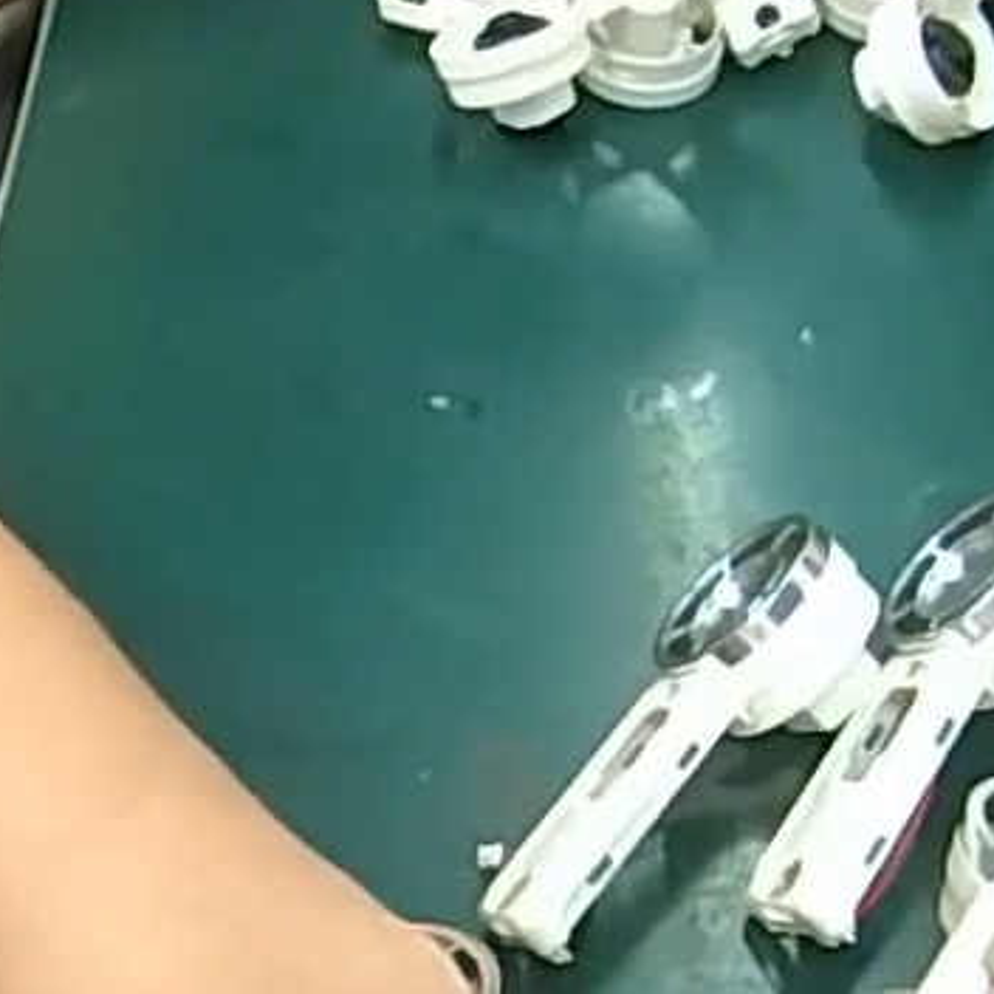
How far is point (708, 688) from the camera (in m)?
0.302
